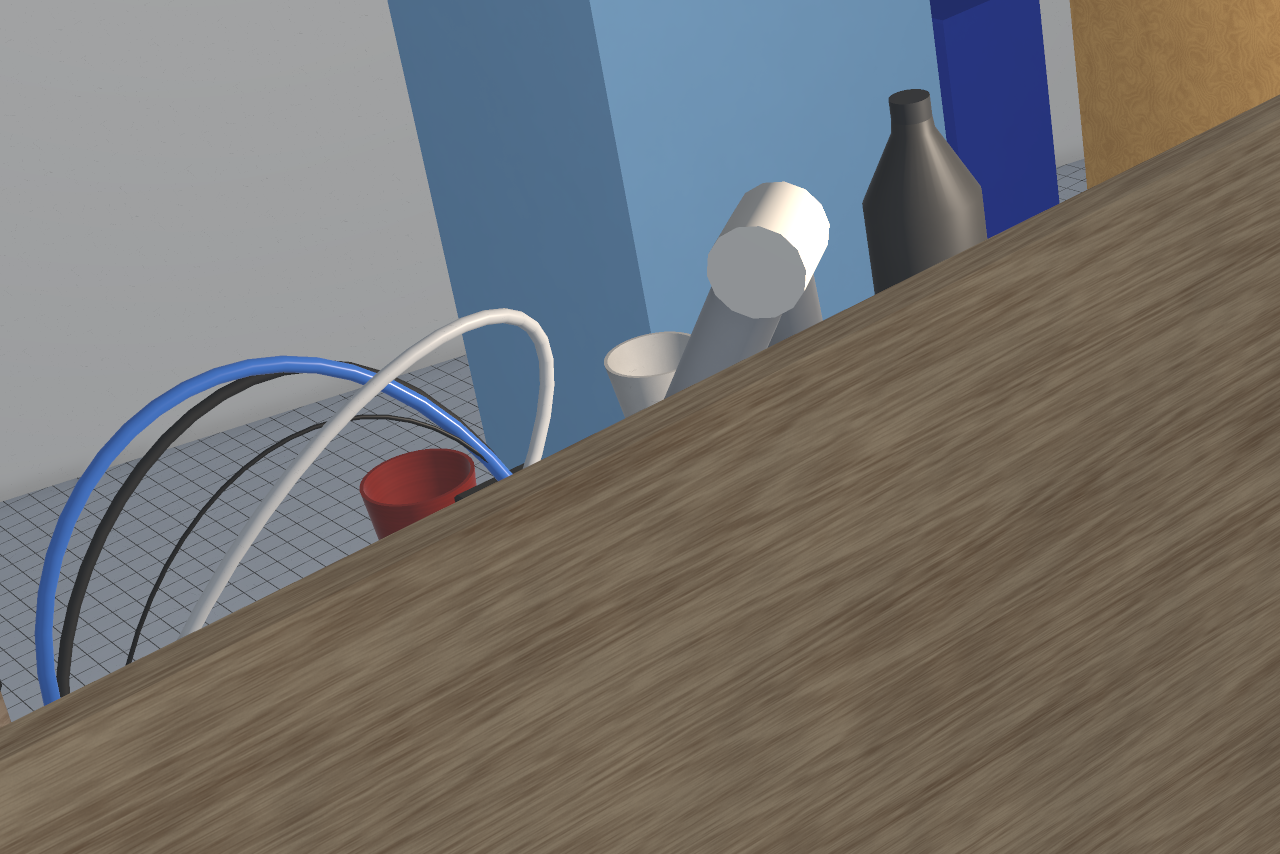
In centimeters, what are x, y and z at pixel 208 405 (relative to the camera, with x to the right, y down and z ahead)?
(-28.7, -1.4, 164.3)

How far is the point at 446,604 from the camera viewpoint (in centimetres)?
92.1

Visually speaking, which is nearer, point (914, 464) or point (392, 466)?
point (914, 464)

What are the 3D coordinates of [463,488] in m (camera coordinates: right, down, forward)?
(-0.128, 0.045, 1.792)

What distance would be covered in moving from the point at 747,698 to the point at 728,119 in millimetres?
2115

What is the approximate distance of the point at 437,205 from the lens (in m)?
3.438

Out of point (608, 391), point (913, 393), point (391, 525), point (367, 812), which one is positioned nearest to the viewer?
point (367, 812)

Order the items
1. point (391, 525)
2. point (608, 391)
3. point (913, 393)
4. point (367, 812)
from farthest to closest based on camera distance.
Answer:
1. point (608, 391)
2. point (391, 525)
3. point (913, 393)
4. point (367, 812)

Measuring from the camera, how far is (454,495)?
1786 millimetres

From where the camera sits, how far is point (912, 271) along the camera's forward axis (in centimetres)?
179.6

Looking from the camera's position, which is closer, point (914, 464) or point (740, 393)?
point (740, 393)

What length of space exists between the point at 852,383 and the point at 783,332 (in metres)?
0.555

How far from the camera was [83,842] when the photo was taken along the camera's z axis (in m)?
0.854

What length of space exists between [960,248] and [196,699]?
102.8 centimetres

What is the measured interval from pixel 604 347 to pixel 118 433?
5.530ft

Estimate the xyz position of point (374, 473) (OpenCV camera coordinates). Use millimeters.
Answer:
(-198, 35, 1836)

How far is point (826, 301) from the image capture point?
3.270 m

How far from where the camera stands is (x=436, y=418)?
5.581ft

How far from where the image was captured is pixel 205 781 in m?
0.878

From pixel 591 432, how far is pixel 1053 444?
7.396 feet

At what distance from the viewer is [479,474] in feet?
13.098

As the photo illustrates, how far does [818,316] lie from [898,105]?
25.4cm

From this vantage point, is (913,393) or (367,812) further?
(913,393)
